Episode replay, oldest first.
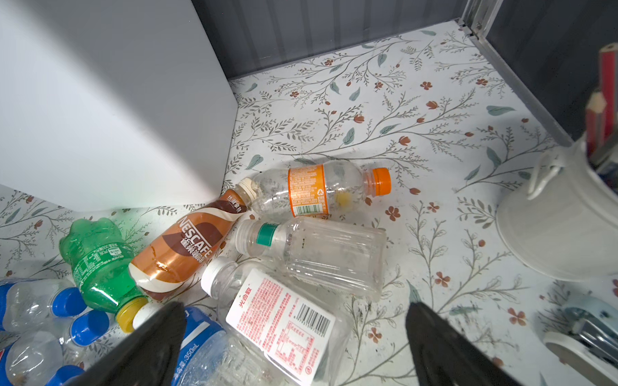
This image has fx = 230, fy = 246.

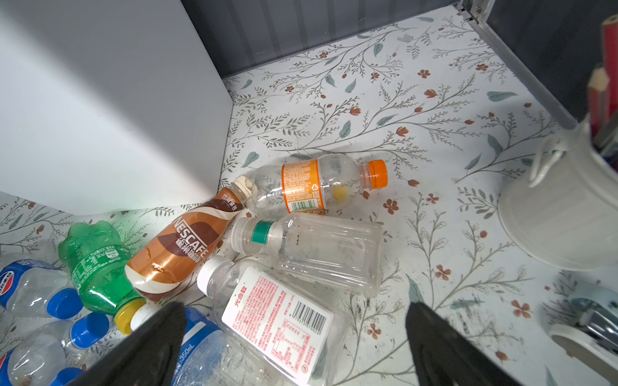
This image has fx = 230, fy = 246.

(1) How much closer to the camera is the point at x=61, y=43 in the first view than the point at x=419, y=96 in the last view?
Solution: 203 mm
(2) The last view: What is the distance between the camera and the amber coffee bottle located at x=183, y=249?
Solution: roughly 246 mm
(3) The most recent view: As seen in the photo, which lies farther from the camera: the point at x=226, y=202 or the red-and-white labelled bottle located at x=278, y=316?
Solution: the point at x=226, y=202
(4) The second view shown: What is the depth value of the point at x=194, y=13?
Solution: roughly 375 mm
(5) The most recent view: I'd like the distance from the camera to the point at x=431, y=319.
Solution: roughly 83 mm
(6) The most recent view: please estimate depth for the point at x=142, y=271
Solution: roughly 231 mm
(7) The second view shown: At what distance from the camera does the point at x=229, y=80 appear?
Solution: roughly 440 mm
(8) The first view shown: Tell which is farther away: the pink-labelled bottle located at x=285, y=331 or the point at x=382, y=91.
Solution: the point at x=382, y=91
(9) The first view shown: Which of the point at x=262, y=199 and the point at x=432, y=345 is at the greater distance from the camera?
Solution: the point at x=262, y=199
